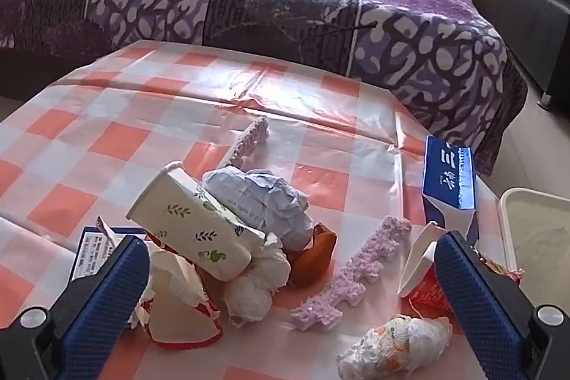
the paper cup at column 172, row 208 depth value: 21 cm
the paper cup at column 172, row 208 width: 4 cm
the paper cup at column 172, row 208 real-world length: 8 cm
